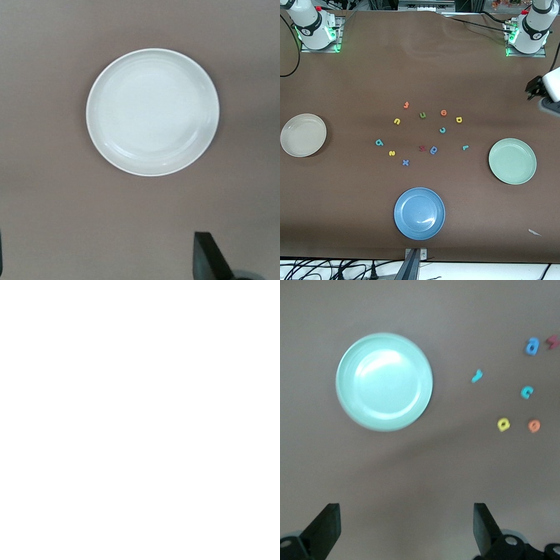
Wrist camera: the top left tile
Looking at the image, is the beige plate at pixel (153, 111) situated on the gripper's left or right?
The answer is right.

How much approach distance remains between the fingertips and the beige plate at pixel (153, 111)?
34.8 cm ahead.

